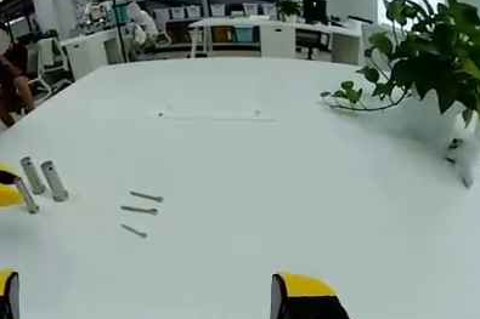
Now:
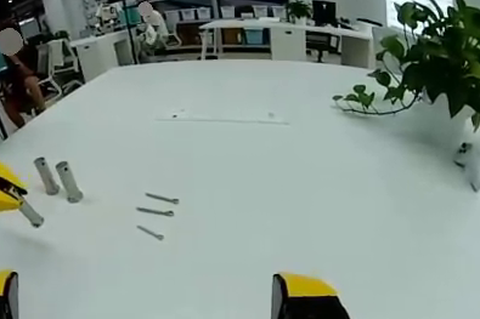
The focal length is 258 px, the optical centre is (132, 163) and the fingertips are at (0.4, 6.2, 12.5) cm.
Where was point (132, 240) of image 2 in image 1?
[119, 239]
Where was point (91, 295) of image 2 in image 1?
[78, 294]
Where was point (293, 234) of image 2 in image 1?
[282, 233]
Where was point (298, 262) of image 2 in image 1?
[288, 261]
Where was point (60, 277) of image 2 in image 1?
[48, 276]
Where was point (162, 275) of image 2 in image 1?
[147, 274]
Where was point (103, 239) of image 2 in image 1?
[89, 238]
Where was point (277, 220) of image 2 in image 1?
[265, 218]
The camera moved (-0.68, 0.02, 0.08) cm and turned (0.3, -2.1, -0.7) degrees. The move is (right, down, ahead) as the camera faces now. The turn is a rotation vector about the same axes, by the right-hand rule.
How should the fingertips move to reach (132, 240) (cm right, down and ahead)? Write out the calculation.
In image 1: (119, 239)
Lens distortion: small
Without the rotation = (119, 239) rotated by (-0.3, 2.1, 0.7) degrees = (128, 240)
Disparity in x = 128 - 132 = -4 px, too small to triangulate
Estimated depth ≈ 30.7 cm
Right of the camera ≈ -0.1 cm
Down from the camera ≈ 9.6 cm
Offset = (right, down, depth) - fingertips = (-0.1, 9.6, 30.7) - (0.4, 6.2, 12.5) = (-0.5, 3.4, 18.2) cm
Between the fingers? no
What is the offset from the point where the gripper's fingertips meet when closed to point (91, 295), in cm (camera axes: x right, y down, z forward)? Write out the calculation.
In image 1: (78, 294)
Lens distortion: too large to triangulate
Estimated depth ≈ 25.0 cm
Right of the camera ≈ -4.4 cm
Down from the camera ≈ 14.3 cm
Offset = (right, down, depth) - fingertips = (-4.4, 14.3, 25.0) - (0.4, 6.2, 12.5) = (-4.8, 8.1, 12.5) cm
Between the fingers? no
